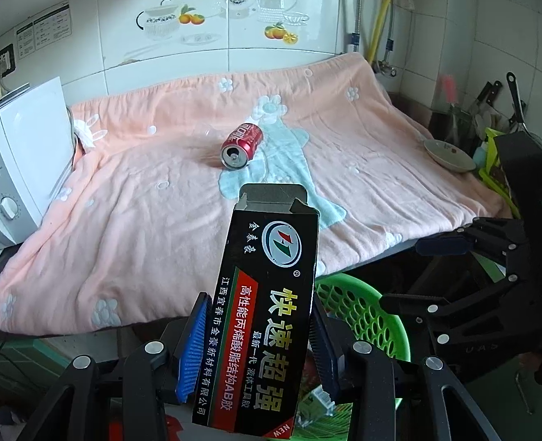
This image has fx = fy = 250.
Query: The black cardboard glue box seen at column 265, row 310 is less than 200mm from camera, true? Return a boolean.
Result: True
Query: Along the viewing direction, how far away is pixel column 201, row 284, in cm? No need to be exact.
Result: That's 28cm.
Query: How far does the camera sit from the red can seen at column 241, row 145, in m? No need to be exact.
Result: Approximately 0.44m.
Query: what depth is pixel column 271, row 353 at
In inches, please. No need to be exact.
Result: The camera is 4in from pixel column 271, row 353.
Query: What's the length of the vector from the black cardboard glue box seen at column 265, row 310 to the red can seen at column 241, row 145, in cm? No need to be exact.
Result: ~39cm
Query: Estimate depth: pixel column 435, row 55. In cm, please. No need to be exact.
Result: Estimated at 57cm.
